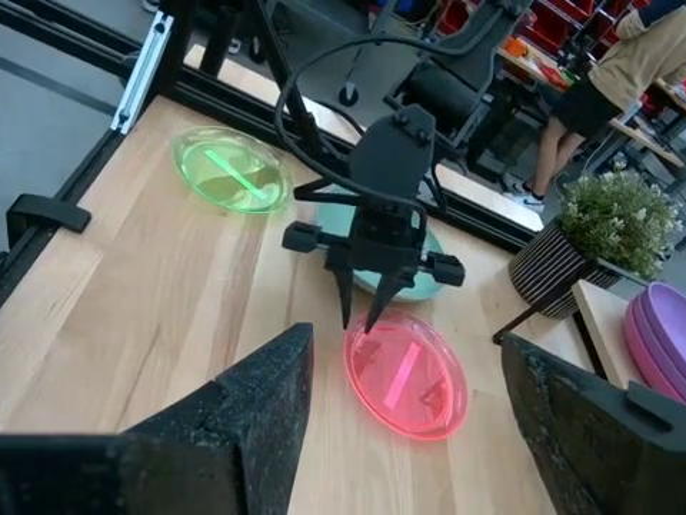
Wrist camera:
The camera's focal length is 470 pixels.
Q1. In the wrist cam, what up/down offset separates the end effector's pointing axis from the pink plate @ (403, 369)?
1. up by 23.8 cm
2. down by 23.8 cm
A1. 2

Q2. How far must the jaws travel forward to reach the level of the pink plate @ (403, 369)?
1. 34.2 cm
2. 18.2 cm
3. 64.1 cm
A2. 1

